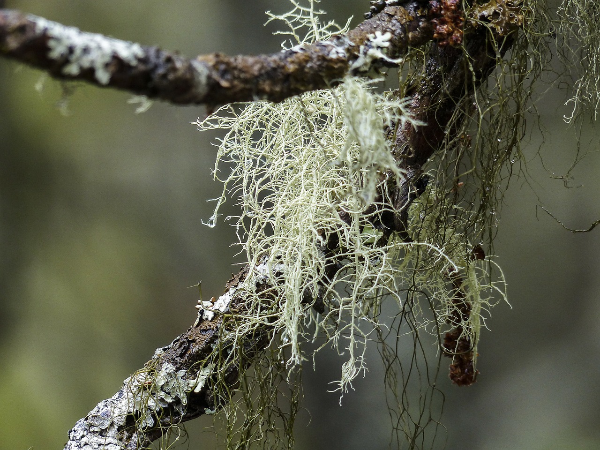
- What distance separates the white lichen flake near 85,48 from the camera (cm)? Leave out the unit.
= 12.1
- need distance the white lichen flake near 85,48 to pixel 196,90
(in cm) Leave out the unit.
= 2.7
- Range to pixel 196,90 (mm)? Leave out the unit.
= 138
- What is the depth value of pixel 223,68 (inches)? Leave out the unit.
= 5.6
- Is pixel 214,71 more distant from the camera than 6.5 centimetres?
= Yes.
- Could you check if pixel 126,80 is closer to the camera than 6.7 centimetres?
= No.
